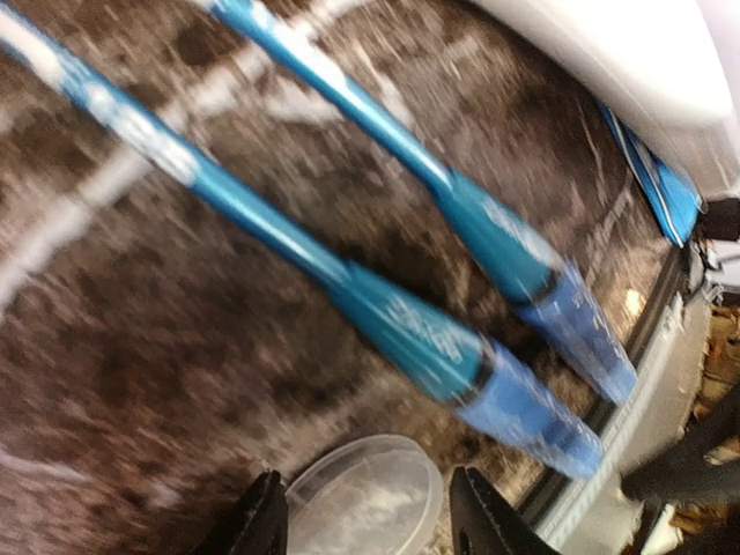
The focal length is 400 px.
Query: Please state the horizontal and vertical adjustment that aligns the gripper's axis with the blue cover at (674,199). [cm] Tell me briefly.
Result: Roughly 25.2 cm to the right and 4.5 cm up.
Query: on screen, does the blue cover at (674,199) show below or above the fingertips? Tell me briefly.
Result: In the 2D image, the blue cover at (674,199) is above the fingertips.
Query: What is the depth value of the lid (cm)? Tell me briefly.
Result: About 11.4 cm.
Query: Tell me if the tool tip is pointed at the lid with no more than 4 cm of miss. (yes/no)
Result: Yes
